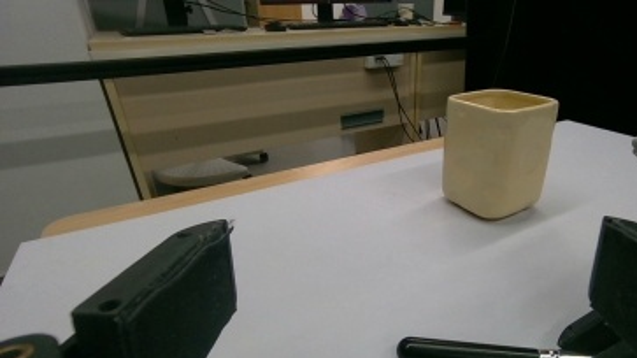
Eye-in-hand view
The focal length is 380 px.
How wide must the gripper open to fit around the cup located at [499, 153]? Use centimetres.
9.9
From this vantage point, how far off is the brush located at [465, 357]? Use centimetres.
21.5
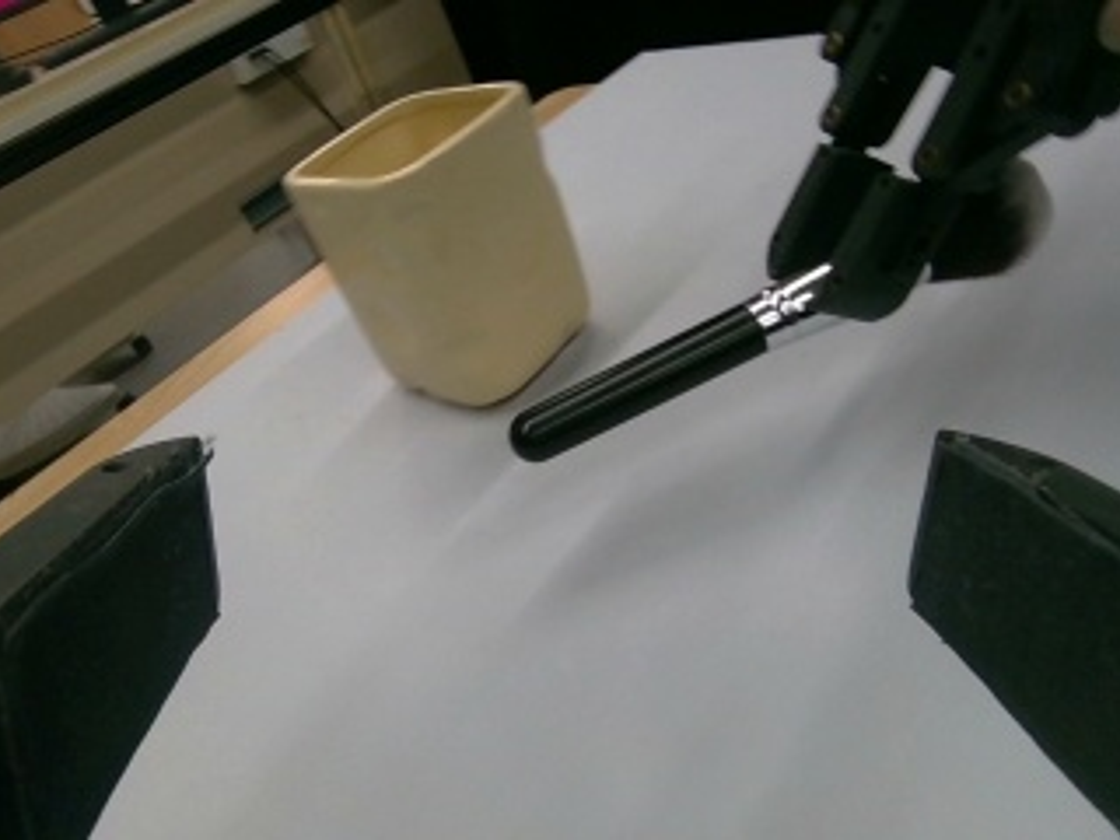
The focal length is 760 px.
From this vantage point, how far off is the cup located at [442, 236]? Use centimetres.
27.4
